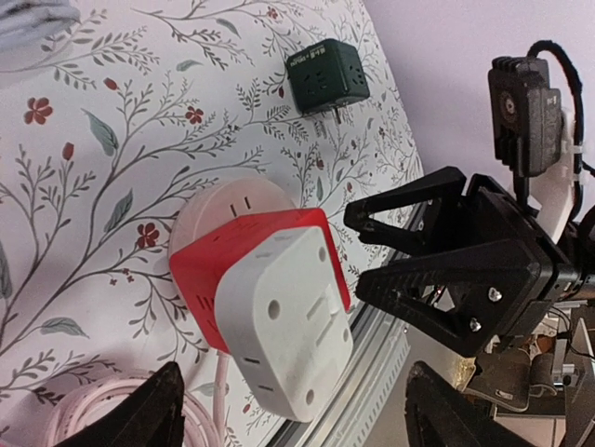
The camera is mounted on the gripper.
Subtracting the camera distance of the dark green cube at (327, 76) from that of the white plug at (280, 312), is the result positive or negative?
negative

A robot ignoring depth compares the image sizes of the white plug and the dark green cube at (327, 76). Would it underestimate or overestimate the true size of the dark green cube at (327, 76) relative to the white plug?
underestimate

Trimming the image from the top edge downward, which of the dark green cube at (327, 76) or the white plug stays visible longer?
the white plug

